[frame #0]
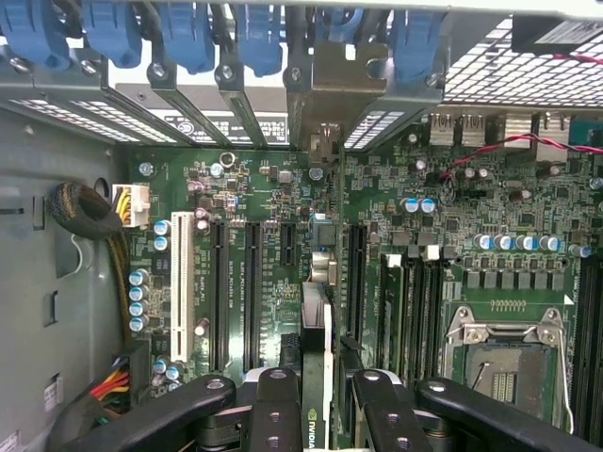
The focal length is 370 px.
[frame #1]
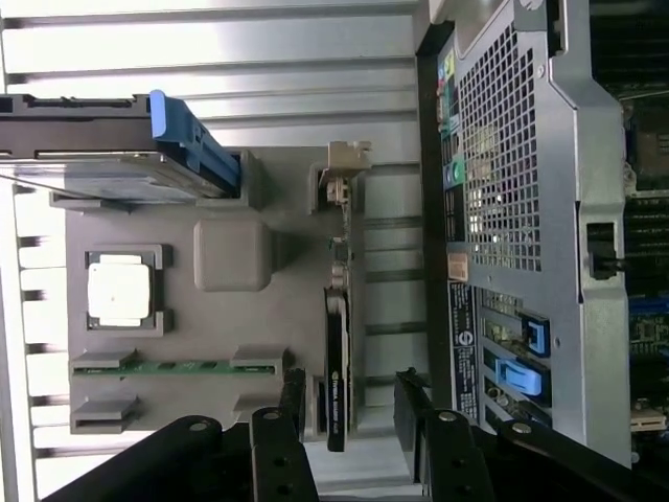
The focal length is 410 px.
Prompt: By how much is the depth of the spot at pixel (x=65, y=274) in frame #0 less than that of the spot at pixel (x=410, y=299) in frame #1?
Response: 13.8 centimeters

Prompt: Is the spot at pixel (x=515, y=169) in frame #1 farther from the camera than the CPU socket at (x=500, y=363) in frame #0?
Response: No

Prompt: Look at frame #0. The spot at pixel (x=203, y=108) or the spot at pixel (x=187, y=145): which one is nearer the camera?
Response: The spot at pixel (x=203, y=108)

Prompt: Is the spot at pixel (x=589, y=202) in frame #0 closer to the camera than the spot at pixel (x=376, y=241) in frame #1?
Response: Yes

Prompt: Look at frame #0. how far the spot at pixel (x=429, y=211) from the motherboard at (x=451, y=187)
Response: Around 2.2 centimeters

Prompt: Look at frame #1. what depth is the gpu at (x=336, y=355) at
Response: Around 22.9 centimeters

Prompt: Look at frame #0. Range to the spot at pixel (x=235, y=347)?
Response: Around 22.4 centimeters

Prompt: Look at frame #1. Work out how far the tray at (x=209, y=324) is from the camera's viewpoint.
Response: Around 30.3 centimeters

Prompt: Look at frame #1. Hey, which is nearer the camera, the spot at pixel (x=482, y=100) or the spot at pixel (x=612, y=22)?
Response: The spot at pixel (x=482, y=100)

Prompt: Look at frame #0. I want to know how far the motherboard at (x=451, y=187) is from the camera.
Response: Around 22.0 centimeters

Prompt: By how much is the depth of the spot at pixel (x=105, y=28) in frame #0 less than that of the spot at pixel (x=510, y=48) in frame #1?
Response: 9.2 centimeters

